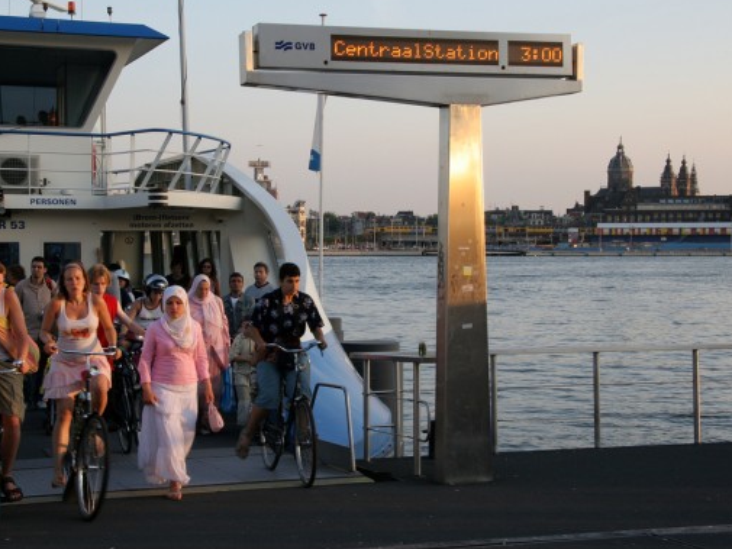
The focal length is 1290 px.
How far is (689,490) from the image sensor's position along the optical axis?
30.5ft

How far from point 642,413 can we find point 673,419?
28.0 inches

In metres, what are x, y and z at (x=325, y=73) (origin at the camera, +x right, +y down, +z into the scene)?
(-0.29, -1.46, 9.33)

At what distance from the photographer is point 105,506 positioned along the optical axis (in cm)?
868

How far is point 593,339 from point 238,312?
36538mm

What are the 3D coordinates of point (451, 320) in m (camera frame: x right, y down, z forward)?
(0.64, 0.34, 9.63)

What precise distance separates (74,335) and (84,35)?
986 cm

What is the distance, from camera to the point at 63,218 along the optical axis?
1690 cm

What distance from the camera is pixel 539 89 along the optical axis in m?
9.87

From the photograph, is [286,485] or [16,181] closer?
[286,485]

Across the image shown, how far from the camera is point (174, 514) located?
27.4ft

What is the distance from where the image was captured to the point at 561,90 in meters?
9.94

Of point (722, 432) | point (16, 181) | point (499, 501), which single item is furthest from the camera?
point (722, 432)

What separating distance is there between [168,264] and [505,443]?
5926 mm

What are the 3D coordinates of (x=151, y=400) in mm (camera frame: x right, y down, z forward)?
(-1452, 854, 8724)

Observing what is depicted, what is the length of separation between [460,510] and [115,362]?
435 cm

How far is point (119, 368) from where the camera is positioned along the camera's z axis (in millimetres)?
11545

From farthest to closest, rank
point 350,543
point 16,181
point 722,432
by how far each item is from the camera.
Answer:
point 722,432, point 16,181, point 350,543

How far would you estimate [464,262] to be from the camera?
9.67 m

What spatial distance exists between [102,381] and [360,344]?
10.4 m

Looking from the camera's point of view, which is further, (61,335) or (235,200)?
(235,200)

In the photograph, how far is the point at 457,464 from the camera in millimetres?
9606

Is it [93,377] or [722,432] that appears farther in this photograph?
[722,432]
